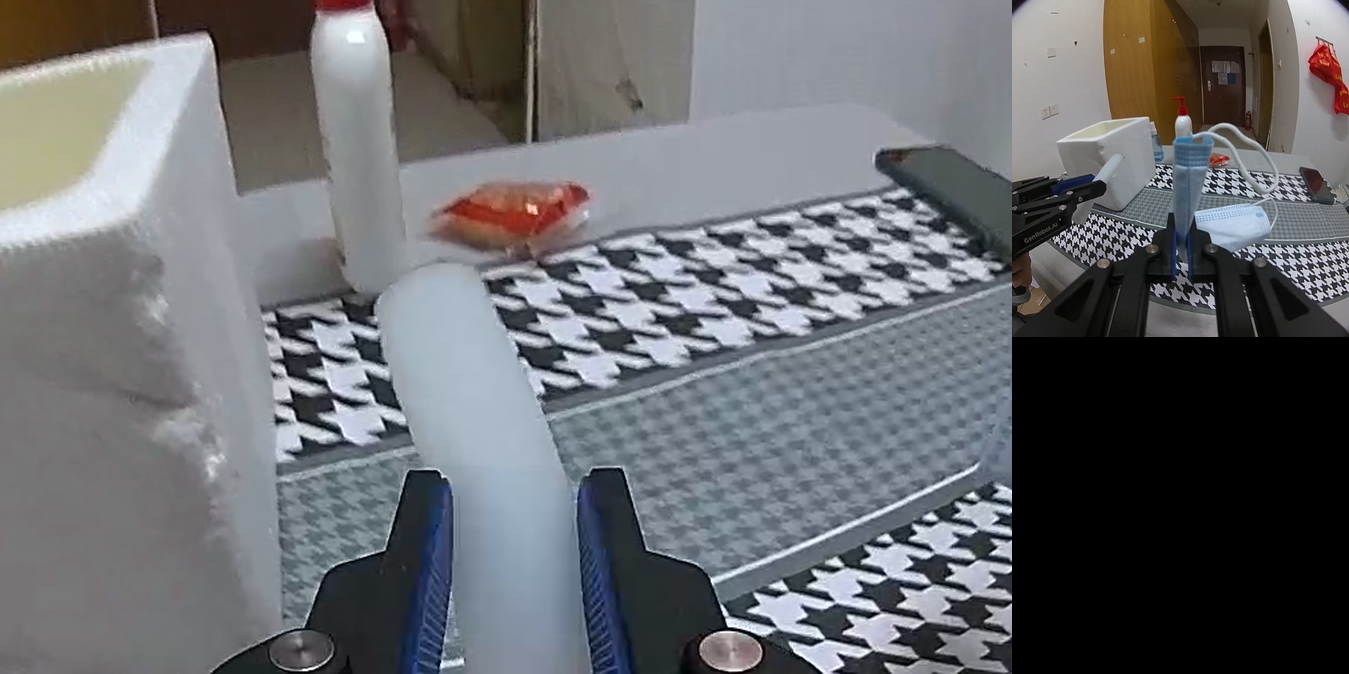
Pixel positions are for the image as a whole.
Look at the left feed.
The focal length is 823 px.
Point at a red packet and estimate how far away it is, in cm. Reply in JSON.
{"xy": [513, 209], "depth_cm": 46.6}
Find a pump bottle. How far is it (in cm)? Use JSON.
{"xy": [356, 143], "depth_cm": 38.9}
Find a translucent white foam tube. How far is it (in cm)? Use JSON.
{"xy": [493, 502], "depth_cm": 12.1}
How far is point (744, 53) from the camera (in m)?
1.485
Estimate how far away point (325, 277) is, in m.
0.450
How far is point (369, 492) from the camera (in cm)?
31.0
